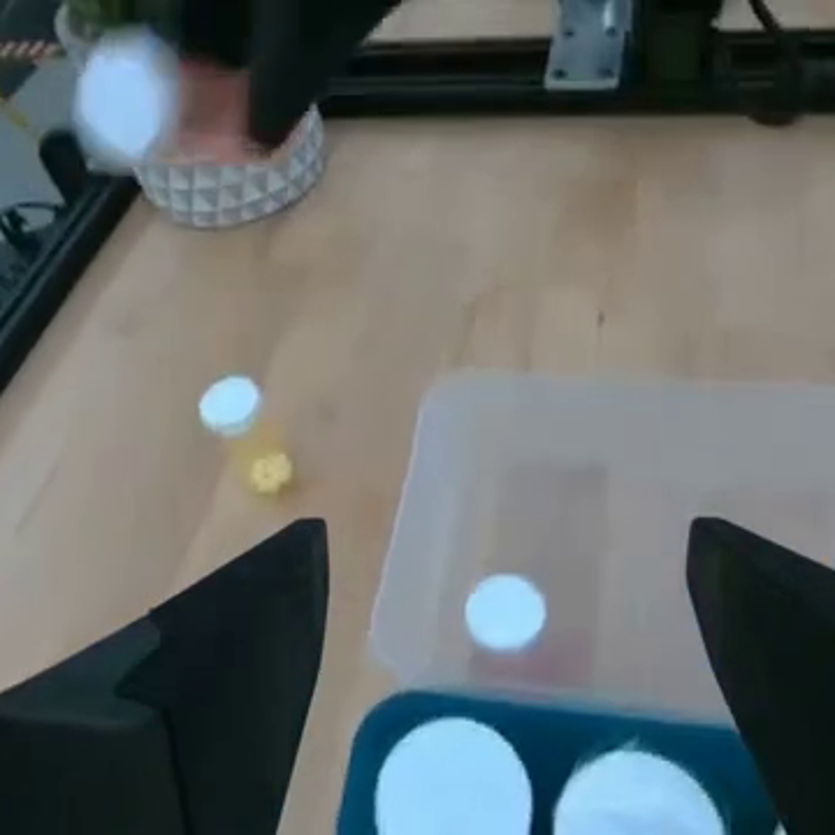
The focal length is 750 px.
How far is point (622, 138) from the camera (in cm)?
49.4
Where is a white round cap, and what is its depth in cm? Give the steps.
Pixel: (509, 604)
Endpoints: (465, 612), (546, 612)
Apparent size = 546 − 465 = 81 px
True size ≈ 2.7 cm
Depth = focal length × true size ÷ apparent size = 750 × 2.7 ÷ 81 = 25.0 cm
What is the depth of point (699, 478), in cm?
33.3
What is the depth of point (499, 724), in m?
0.23
